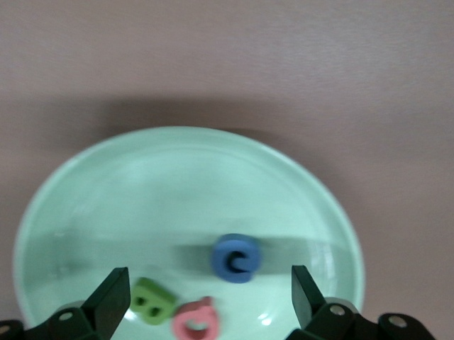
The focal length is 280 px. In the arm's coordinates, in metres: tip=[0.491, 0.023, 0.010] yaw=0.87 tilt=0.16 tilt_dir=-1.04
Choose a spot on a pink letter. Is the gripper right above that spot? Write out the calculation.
Pink letter: pixel (196, 319)
Spot straight below the gripper: (211, 265)
Error right in the picture ≈ -0.011 m
Error up in the picture ≈ -0.042 m
Picture right, in the arm's axes = (cos(yaw), sin(yaw)) = (cos(0.87), sin(0.87)) = (0.645, 0.764)
Picture up, in the arm's axes = (-sin(yaw), cos(yaw)) = (-0.764, 0.645)
Move = error right · picture right + error up · picture up = -0.011 · (0.645, 0.764) + (-0.042) · (-0.764, 0.645) = (0.025, -0.035) m
Target = tip + move = (0.491, 0.023) + (0.025, -0.035) = (0.516, -0.012) m
Distance to move = √(0.025² + (-0.035)²) = 0.043 m
Lined up (within 0.02 m)? 0.043 ≥ 0.02, so no
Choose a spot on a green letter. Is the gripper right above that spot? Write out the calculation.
Green letter: pixel (152, 300)
Spot straight below the gripper: (211, 265)
Error right in the picture ≈ -0.040 m
Error up in the picture ≈ -0.027 m
Picture right, in the arm's axes = (cos(yaw), sin(yaw)) = (cos(0.87), sin(0.87)) = (0.645, 0.764)
Picture up, in the arm's axes = (-sin(yaw), cos(yaw)) = (-0.764, 0.645)
Move = error right · picture right + error up · picture up = -0.040 · (0.645, 0.764) + (-0.027) · (-0.764, 0.645) = (-0.005, -0.048) m
Target = tip + move = (0.491, 0.023) + (-0.005, -0.048) = (0.486, -0.025) m
Distance to move = √((-0.005)² + (-0.048)²) = 0.048 m
Lined up (within 0.02 m)? 0.048 ≥ 0.02, so no
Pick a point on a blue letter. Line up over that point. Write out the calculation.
Blue letter: pixel (235, 257)
Spot straight below the gripper: (211, 265)
Error right in the picture ≈ 0.015 m
Error up in the picture ≈ 0.005 m
Picture right, in the arm's axes = (cos(yaw), sin(yaw)) = (cos(0.87), sin(0.87)) = (0.645, 0.764)
Picture up, in the arm's axes = (-sin(yaw), cos(yaw)) = (-0.764, 0.645)
Move = error right · picture right + error up · picture up = 0.015 · (0.645, 0.764) + 0.005 · (-0.764, 0.645) = (0.006, 0.015) m
Target = tip + move = (0.491, 0.023) + (0.006, 0.015) = (0.497, 0.038) m
Distance to move = √(0.006² + 0.015²) = 0.016 m
Lined up to begin with (within 0.02 m)? 0.016 < 0.02, so yes
